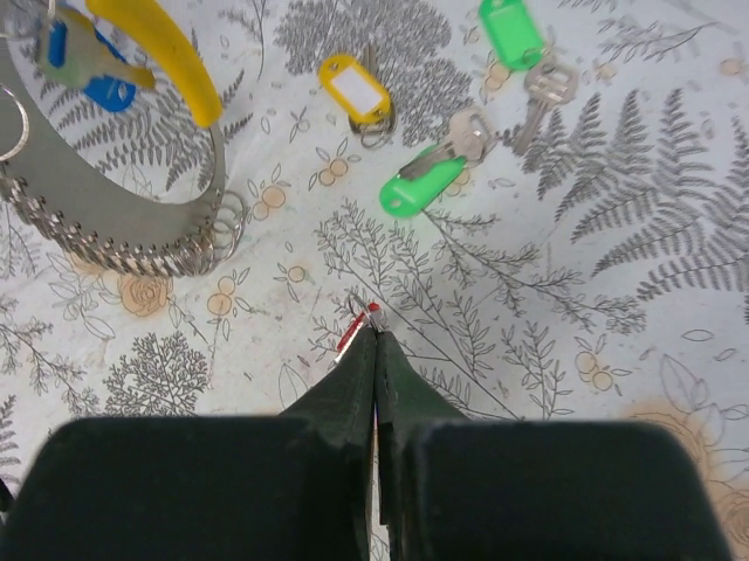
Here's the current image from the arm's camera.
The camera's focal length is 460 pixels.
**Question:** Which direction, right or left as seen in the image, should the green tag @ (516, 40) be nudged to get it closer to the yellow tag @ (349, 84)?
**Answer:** left

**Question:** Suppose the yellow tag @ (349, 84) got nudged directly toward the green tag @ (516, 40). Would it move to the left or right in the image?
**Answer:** right

